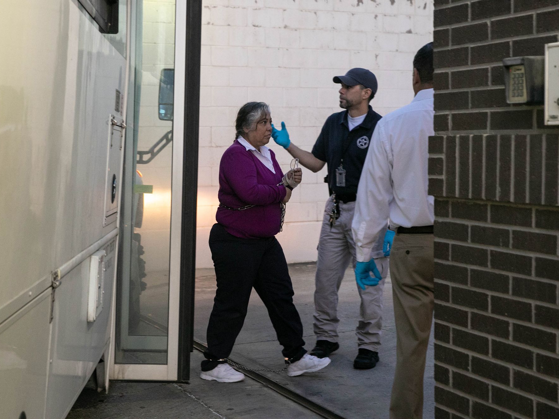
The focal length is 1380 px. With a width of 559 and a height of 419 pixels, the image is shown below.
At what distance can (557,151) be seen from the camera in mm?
4181

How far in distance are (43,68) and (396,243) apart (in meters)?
2.62

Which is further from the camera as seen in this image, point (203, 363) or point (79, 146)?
point (203, 363)

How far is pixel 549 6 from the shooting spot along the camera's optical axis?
4.27 m

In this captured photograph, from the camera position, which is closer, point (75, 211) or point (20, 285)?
point (20, 285)

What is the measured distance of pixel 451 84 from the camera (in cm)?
500

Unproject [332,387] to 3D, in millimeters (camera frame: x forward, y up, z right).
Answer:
(8518, -1101, 324)

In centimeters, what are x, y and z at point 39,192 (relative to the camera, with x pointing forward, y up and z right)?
(444, 6, -77)

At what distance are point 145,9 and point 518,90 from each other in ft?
14.4

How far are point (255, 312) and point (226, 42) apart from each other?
179 inches

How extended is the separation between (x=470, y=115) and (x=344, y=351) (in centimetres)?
534

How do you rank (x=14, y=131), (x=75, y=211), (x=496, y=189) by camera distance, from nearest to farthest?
(x=14, y=131) < (x=496, y=189) < (x=75, y=211)

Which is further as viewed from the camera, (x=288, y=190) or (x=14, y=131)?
(x=288, y=190)

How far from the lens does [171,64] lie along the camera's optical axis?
826cm

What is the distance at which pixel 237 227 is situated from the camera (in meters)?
8.50

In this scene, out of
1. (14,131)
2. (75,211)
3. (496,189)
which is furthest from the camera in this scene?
(75,211)

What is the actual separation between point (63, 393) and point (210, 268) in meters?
10.6

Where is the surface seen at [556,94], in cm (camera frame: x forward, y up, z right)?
(405, 34, 81)

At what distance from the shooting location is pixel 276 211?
870 cm

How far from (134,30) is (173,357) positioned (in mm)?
2003

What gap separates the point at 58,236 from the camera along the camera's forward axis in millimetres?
5081

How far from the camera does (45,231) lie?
4663 millimetres

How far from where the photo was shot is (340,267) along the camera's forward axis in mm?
9675
